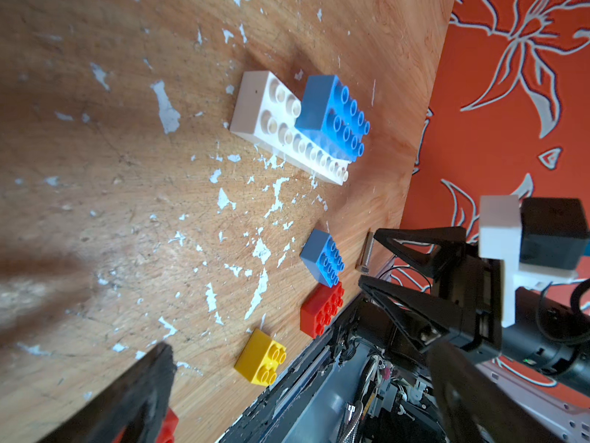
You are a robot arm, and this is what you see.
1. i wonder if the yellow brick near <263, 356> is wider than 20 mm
Yes
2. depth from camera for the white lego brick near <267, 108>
130 mm
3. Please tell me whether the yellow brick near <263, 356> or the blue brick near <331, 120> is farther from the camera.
The yellow brick
